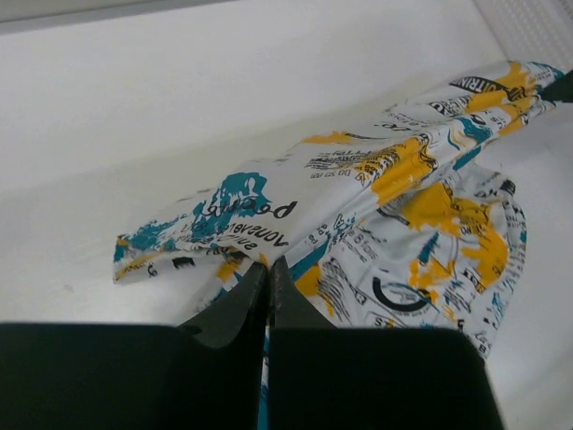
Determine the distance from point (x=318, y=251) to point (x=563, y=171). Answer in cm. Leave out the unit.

62.1

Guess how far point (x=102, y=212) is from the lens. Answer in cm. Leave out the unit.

36.6

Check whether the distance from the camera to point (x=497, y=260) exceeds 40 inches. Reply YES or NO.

NO

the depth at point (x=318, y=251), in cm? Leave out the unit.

16.8

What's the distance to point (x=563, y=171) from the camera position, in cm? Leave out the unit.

59.7

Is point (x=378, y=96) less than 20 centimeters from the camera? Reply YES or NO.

NO

